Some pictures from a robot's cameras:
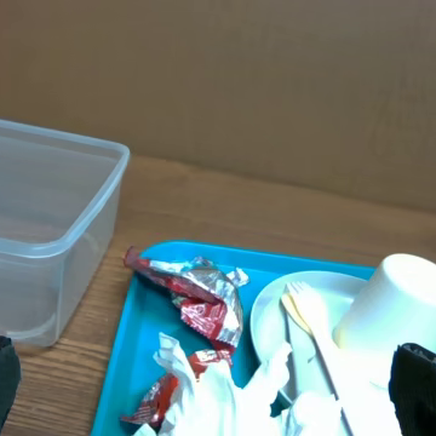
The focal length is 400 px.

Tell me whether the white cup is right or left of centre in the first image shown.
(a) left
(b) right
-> b
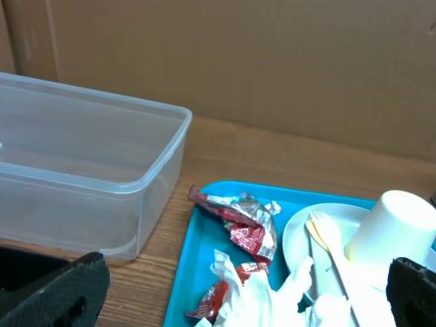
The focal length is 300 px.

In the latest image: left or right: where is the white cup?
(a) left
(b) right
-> b
